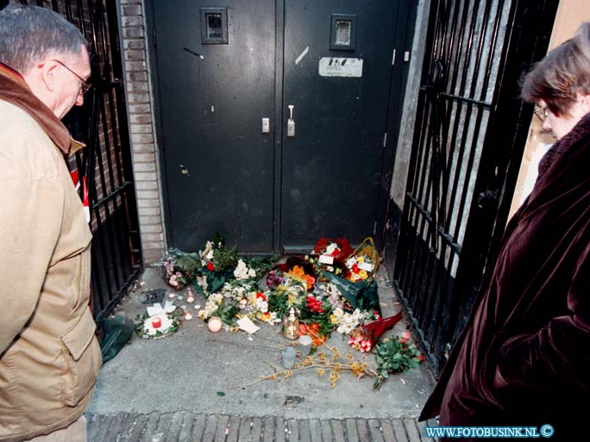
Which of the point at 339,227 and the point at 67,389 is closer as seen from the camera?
the point at 67,389

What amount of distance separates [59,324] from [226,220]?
285cm

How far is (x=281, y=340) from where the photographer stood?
315 centimetres

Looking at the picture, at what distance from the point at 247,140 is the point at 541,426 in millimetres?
3212

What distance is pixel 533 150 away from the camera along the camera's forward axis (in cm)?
210

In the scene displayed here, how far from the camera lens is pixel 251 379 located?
2.75 meters

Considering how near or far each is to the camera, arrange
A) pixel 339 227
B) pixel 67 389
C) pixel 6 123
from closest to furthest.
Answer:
pixel 6 123 < pixel 67 389 < pixel 339 227

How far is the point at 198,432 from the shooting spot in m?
2.31

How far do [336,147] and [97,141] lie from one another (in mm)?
2142

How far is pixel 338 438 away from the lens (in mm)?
2305

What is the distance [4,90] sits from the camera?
4.03 ft

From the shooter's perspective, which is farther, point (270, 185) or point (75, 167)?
point (270, 185)

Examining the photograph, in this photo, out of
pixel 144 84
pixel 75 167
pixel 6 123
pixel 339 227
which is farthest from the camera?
pixel 339 227

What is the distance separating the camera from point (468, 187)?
2.66 meters

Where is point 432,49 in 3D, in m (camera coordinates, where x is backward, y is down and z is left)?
(-2.97, -1.28, -1.03)

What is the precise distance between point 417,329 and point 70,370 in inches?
99.1

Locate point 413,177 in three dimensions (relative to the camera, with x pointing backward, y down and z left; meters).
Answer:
(-3.37, -0.37, -1.00)

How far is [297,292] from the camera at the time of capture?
3642 mm

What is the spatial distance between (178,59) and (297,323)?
2.56 meters

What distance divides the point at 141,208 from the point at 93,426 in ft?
7.12

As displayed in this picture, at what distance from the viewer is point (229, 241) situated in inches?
167

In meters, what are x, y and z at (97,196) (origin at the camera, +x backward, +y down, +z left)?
(-3.02, -0.19, 1.52)

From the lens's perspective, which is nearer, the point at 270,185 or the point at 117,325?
the point at 117,325
